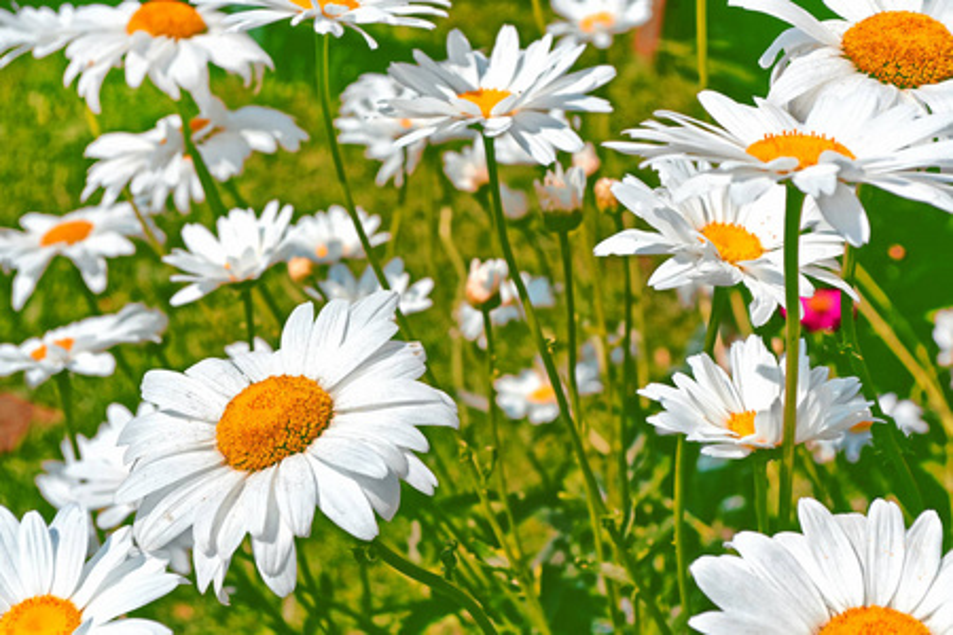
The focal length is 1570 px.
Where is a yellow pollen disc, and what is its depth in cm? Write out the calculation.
Position in the image: (272, 422)
Edges: (221, 451), (325, 392)
Span in pixels = sqrt((325 - 221)^2 + (451 - 392)^2) = 120 px
True span: about 2.6 cm
Distance = focal length * true span / span in pixels = 1570 * 2.6 / 120 = 34.0 cm
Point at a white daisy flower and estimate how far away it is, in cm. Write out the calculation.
Position in the image: (286, 441)
Edges: (138, 517), (422, 369)
Span in pixels = sqrt((422 - 138)^2 + (517 - 369)^2) = 320 px
True span: about 7.0 cm
Distance = focal length * true span / span in pixels = 1570 * 7.0 / 320 = 34.3 cm
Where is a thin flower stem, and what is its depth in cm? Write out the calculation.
Position in the image: (790, 348)
Edges: (786, 525), (795, 187)
Span in pixels = sqrt((795 - 786)^2 + (525 - 187)^2) = 338 px
True span: about 6.6 cm
Distance = focal length * true span / span in pixels = 1570 * 6.6 / 338 = 30.7 cm
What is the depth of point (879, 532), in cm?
31.4
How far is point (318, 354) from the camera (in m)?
0.364
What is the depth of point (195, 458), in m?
0.344
